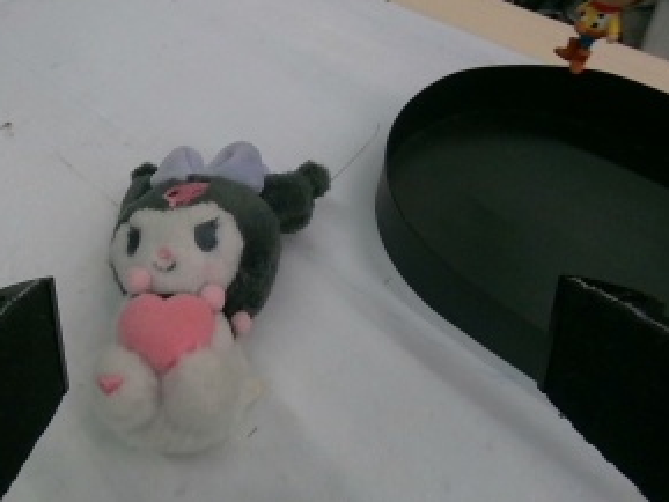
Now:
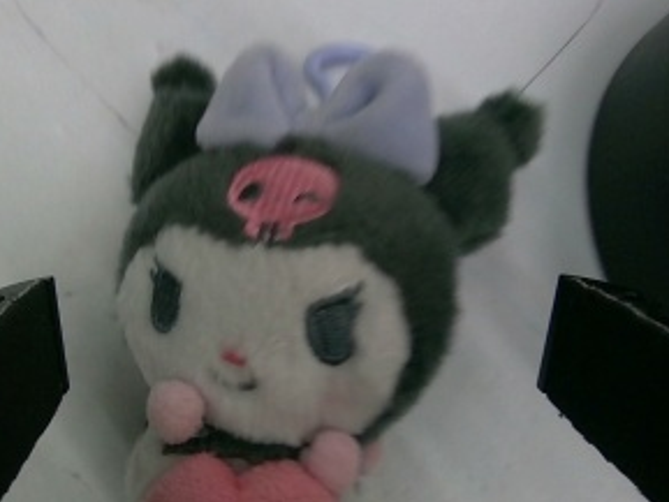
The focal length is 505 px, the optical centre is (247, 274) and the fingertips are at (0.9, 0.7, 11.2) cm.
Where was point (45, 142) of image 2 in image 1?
[69, 216]
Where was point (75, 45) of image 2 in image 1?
[89, 169]
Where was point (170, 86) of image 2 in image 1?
[140, 176]
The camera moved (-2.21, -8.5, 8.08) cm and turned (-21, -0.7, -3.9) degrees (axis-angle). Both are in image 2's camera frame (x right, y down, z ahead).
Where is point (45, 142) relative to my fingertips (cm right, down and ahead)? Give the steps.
In image 1: (69, 216)
Lens distortion: small
Without the rotation = (69, 216) rotated by (21, 0.7, 3.9) degrees = (66, -3)
Shift in y = -3 - 142 = -145 px
Pixels from centre = -3 - 274 = -277 px
Depth = (focal length * move down - pixels from centre * move ahead) / shift = (505 * (-8.5) - (-277) * 8.08) / (-145) = (-4292.5 - (-2238.16)) / (-145) = -2054.34 / (-145) = 14.2 cm
Right of the camera = (x - centre x) * depth / focal length = (45 - 247) * 14.2 / 505 = -5.7 cm
Down from the camera = (y - centre y) * depth / focal length = (142 - 274) * 14.2 / 505 = -3.7 cm
Offset = (right, down, depth) - fingertips = (-5.7, -3.7, 14.2) - (0.9, 0.7, 11.2) = (-6.6, -4.4, 3.0) cm
Is that point where the fingertips would close? no
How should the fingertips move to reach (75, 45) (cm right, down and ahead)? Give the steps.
In image 1: (89, 169)
Lens distortion: small
Without the rotation = (89, 169) rotated by (21, 0.7, 3.9) degrees = (86, -63)
Shift in y = -63 - 45 = -108 px
Pixels from centre = -63 - 274 = -337 px
Depth = (focal length * move down - pixels from centre * move ahead) / shift = (505 * (-8.5) - (-337) * 8.08) / (-108) = (-4292.5 - (-2722.96)) / (-108) = -1569.54 / (-108) = 14.5 cm
Right of the camera = (x - centre x) * depth / focal length = (75 - 247) * 14.5 / 505 = -4.9 cm
Down from the camera = (y - centre y) * depth / focal length = (45 - 274) * 14.5 / 505 = -6.6 cm
Offset = (right, down, depth) - fingertips = (-4.9, -6.6, 14.5) - (0.9, 0.7, 11.2) = (-5.8, -7.3, 3.3) cm
Is that point where the fingertips would close? no
